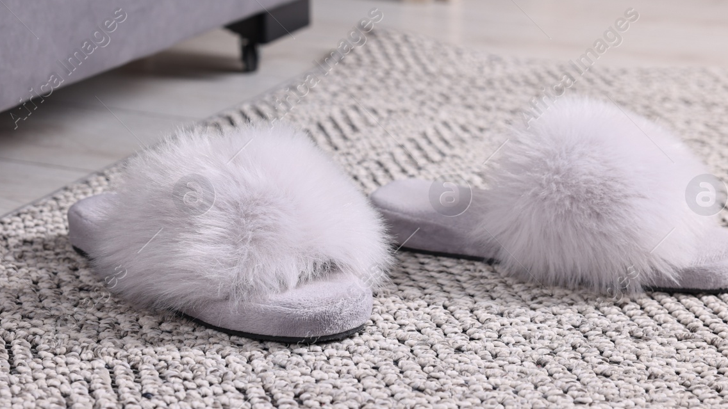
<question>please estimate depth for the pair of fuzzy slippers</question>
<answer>1035mm</answer>
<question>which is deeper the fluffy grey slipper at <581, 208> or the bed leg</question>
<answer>the bed leg</answer>
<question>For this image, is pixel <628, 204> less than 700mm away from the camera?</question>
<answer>nope</answer>
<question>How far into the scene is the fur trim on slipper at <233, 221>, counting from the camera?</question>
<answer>1018mm</answer>
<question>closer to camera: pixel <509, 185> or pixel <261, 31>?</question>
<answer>pixel <509, 185></answer>
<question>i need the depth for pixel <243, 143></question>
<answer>1061mm</answer>
